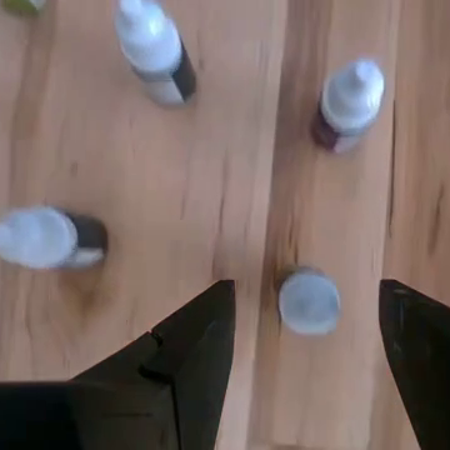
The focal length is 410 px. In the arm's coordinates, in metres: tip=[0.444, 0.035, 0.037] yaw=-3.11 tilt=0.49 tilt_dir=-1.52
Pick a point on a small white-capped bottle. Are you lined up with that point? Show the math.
Small white-capped bottle: pixel (154, 49)
Going straight down, the gripper lands at: (307, 294)
Offset right in the image ~ -0.044 m
Offset up in the image ~ 0.070 m
Image right, in the arm's axes = (cos(yaw), sin(yaw)) = (cos(-3.11), sin(-3.11)) = (-1.000, -0.032)
Image up, in the arm's axes = (-sin(yaw), cos(yaw)) = (0.032, -1.000)
Move = offset right * image right + offset up * image up = -0.044 * (-1.000, -0.032) + 0.070 * (0.032, -1.000) = (0.046, -0.069) m
Goal = tip + move = (0.444, 0.035) + (0.046, -0.069) = (0.490, -0.034) m
Length of the move = sqrt(0.046**2 + (-0.069)**2) = 0.083 m
Lined up (within 0.02 m)? 0.083 >= 0.02, so no
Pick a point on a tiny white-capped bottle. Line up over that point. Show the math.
Tiny white-capped bottle: pixel (43, 238)
Going straight down, the gripper lands at: (307, 294)
Offset right in the image ~ -0.073 m
Offset up in the image ~ 0.015 m
Image right, in the arm's axes = (cos(yaw), sin(yaw)) = (cos(-3.11), sin(-3.11)) = (-1.000, -0.032)
Image up, in the arm's axes = (-sin(yaw), cos(yaw)) = (0.032, -1.000)
Move = offset right * image right + offset up * image up = -0.073 * (-1.000, -0.032) + 0.015 * (0.032, -1.000) = (0.073, -0.013) m
Goal = tip + move = (0.444, 0.035) + (0.073, -0.013) = (0.517, 0.022) m
Length of the move = sqrt(0.073**2 + (-0.013)**2) = 0.074 m
Lined up already (within 0.02 m)? 0.074 >= 0.02, so no
